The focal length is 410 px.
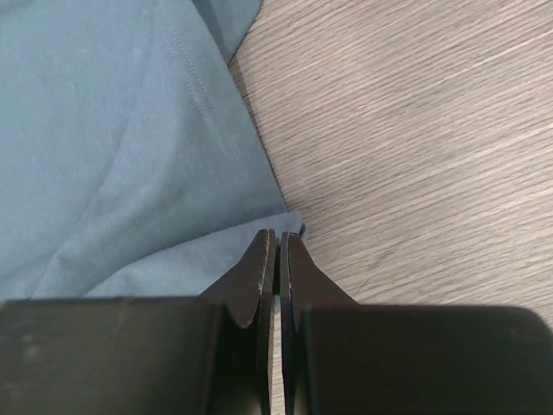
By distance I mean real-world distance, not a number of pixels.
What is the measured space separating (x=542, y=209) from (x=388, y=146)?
0.08m

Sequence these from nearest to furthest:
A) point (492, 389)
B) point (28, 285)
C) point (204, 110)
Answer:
point (492, 389)
point (204, 110)
point (28, 285)

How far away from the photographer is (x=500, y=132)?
188 mm

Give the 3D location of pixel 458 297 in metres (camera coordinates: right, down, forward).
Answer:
(0.091, 0.045, 0.202)

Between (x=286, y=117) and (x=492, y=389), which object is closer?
(x=492, y=389)

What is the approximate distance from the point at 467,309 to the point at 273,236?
0.366 ft

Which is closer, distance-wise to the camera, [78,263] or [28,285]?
[78,263]

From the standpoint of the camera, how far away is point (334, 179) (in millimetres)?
211

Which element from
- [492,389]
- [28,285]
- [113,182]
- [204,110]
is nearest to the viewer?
[492,389]

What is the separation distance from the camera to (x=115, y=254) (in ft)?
0.79

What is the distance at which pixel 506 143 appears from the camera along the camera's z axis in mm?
187

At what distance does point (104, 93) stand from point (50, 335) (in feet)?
0.77

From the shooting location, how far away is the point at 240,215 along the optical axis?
0.22 meters

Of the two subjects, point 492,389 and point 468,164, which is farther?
point 468,164

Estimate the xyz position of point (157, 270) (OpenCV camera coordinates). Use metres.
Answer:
(-0.065, 0.034, 0.224)

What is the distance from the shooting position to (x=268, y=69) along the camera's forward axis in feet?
0.70

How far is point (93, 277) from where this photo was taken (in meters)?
0.25

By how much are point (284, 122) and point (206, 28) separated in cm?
6.2

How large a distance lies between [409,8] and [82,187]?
0.21 m

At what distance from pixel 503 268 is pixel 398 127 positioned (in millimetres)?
86

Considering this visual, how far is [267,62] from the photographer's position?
8.36 inches

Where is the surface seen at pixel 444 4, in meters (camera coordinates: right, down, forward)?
(0.080, -0.096, 0.187)

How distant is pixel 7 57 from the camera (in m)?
0.26
